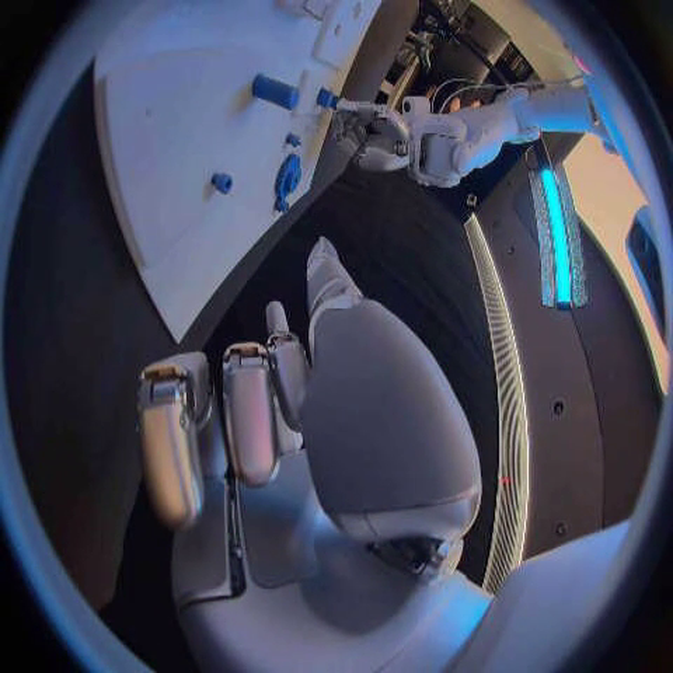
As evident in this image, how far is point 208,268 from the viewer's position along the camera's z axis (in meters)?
0.194

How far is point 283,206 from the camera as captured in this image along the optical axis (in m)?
0.295

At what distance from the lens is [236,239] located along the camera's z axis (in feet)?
0.749

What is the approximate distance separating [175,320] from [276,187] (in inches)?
8.42

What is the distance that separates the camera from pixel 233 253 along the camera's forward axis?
0.240m

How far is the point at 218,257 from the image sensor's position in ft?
0.670

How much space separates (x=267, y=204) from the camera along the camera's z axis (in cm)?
26.4

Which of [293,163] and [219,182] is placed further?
[293,163]

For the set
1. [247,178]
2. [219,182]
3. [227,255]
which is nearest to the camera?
[219,182]

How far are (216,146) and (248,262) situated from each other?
237mm

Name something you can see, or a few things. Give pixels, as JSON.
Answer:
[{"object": "board", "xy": [168, 140]}]

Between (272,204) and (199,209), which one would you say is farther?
(272,204)

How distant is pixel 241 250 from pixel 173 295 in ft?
0.458

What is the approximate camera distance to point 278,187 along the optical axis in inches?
10.09

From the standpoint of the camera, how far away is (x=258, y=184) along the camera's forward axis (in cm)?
20.5

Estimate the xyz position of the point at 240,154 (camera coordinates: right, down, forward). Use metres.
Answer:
(-0.088, -0.139, 0.138)

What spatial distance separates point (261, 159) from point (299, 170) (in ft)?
0.382

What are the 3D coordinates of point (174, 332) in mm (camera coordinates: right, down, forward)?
(-184, -3, 176)
